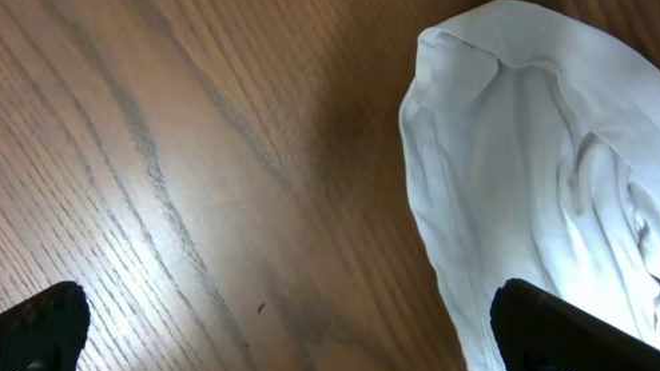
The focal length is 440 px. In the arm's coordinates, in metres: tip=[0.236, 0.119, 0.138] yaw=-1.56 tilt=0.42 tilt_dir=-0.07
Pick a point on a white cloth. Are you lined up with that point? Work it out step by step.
White cloth: at (560, 142)
Spot straight below the gripper: (280, 200)
Error right in the picture ≈ 0.158 m
Error up in the picture ≈ 0.034 m
Picture right, in the arm's axes = (cos(yaw), sin(yaw)) = (cos(-1.56), sin(-1.56)) = (0.011, -1.000)
Picture up, in the arm's axes = (-sin(yaw), cos(yaw)) = (1.000, 0.011)
Move = error right * picture right + error up * picture up = 0.158 * (0.011, -1.000) + 0.034 * (1.000, 0.011) = (0.036, -0.158) m
Target = tip + move = (0.236, 0.119) + (0.036, -0.158) = (0.272, -0.039) m
Distance to move = sqrt(0.036^2 + (-0.158)^2) = 0.162 m
Lined up (within 0.02 m)? 0.162 >= 0.02, so no
